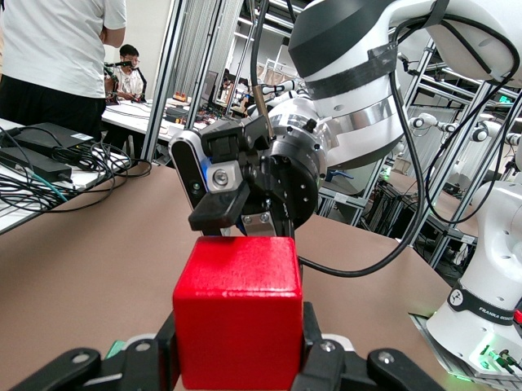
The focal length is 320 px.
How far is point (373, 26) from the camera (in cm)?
29.4
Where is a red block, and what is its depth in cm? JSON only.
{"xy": [238, 296], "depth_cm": 11.3}
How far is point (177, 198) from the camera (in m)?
1.08
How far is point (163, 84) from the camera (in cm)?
123.2
